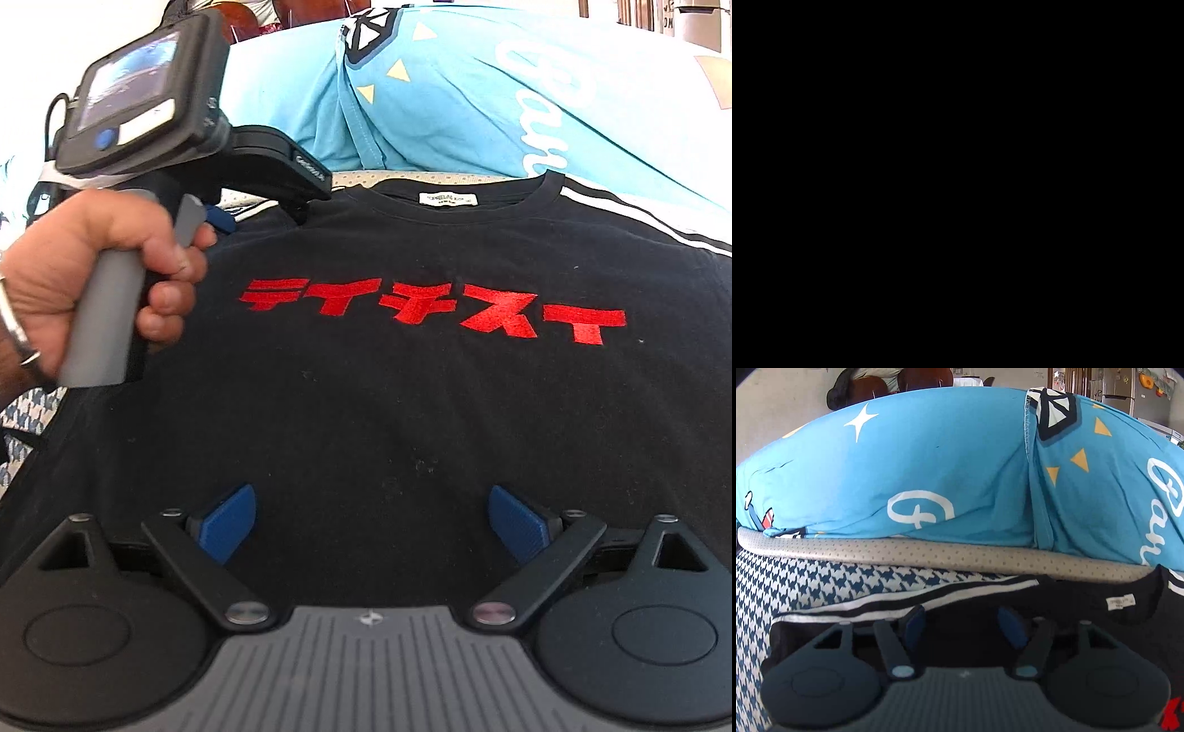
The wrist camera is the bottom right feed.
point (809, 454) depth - 19.5 cm
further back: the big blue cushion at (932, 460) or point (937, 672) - the big blue cushion at (932, 460)
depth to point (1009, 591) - 16.9 cm
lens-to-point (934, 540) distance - 21.5 cm
